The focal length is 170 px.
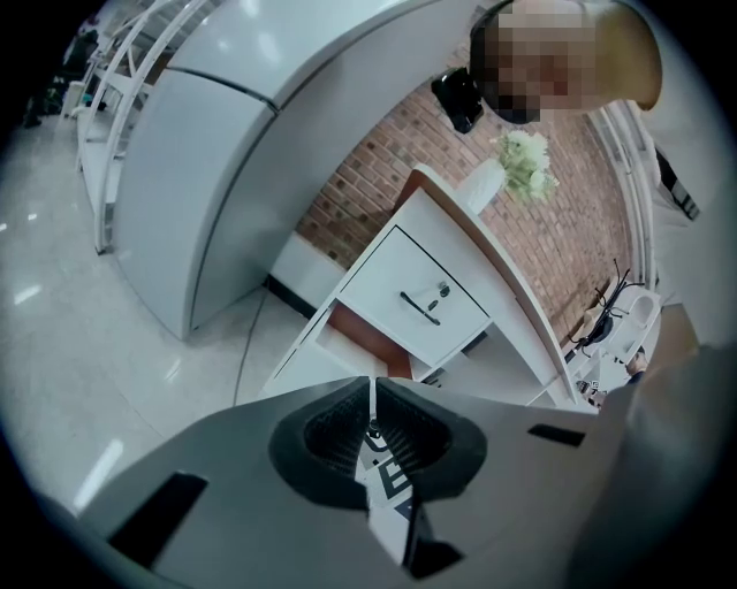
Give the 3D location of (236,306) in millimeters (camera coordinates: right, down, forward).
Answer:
(-595, 69, 647)

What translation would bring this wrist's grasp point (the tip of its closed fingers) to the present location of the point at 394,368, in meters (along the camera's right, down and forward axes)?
(0.056, 0.191, 0.409)

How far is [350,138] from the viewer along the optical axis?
1.685 feet

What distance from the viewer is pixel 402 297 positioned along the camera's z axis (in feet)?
1.08

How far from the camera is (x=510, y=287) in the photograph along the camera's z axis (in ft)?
1.04

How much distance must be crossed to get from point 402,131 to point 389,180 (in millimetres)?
241

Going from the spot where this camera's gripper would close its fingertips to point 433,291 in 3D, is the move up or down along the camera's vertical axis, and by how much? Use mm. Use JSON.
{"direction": "up", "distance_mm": 52}

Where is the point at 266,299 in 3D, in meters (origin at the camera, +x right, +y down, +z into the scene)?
(-0.543, 0.045, 0.809)

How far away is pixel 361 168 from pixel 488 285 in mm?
714

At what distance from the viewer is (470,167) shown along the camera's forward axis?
671 mm

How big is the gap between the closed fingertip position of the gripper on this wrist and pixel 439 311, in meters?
0.27

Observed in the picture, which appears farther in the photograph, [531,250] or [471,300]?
[531,250]

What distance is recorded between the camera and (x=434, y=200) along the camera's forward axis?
270 millimetres

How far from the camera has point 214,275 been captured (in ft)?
1.28

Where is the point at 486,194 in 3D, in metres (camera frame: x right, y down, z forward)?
(0.233, -0.199, 0.300)

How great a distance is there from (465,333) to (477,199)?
0.951ft

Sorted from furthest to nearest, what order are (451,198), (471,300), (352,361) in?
(352,361) > (471,300) > (451,198)

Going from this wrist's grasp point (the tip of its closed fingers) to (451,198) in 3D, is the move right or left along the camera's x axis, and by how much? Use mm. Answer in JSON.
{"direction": "right", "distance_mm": 103}

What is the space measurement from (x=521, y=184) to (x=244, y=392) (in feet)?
3.05

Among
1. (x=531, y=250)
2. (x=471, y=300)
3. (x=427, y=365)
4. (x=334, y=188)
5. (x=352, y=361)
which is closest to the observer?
(x=471, y=300)

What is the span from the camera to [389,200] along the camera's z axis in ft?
2.45

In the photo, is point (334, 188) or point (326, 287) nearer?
point (334, 188)

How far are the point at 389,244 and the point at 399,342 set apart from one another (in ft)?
0.69

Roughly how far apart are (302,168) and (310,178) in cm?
10.0

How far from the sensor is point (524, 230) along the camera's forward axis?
2.521ft

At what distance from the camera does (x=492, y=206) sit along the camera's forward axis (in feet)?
2.41

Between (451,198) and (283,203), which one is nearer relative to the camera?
(451,198)
